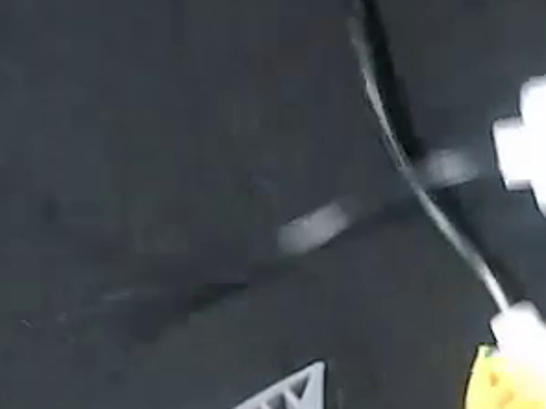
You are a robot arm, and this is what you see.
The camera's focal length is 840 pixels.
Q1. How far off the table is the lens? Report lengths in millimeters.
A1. 209mm

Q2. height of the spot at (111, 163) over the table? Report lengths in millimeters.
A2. 0mm

